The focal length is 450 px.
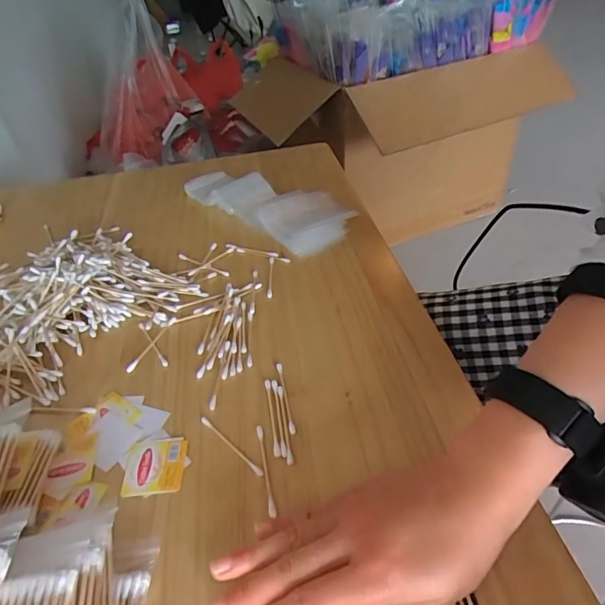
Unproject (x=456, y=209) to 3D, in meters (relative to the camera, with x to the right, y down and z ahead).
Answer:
(0.563, -0.340, 1.660)

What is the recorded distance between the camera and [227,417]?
1.185 feet

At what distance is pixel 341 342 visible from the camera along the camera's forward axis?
42.1cm

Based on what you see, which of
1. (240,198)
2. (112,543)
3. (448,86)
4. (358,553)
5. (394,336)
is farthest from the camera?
(448,86)

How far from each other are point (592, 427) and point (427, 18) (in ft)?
4.377

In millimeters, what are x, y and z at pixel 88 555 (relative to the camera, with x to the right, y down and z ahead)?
(-115, 136, 244)

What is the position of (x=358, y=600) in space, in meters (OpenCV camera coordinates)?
(0.028, 0.149, 0.227)

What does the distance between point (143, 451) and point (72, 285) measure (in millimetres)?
193

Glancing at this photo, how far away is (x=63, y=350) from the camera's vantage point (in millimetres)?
430

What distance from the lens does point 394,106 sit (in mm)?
1161

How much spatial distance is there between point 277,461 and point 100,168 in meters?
2.413

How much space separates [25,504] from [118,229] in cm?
39.5

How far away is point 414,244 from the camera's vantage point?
5.418 feet

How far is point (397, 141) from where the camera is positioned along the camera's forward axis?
1.125 meters

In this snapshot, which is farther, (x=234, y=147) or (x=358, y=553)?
(x=234, y=147)

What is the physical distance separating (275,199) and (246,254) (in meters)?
0.108

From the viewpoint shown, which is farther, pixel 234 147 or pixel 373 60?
pixel 234 147

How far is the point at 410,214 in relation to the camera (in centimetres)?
149.3

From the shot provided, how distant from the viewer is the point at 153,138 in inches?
75.72

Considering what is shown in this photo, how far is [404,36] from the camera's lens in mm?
1228

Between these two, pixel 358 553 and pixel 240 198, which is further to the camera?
pixel 240 198

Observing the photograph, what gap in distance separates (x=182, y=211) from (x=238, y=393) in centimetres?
38.6

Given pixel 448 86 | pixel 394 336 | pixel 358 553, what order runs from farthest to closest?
pixel 448 86 > pixel 394 336 > pixel 358 553
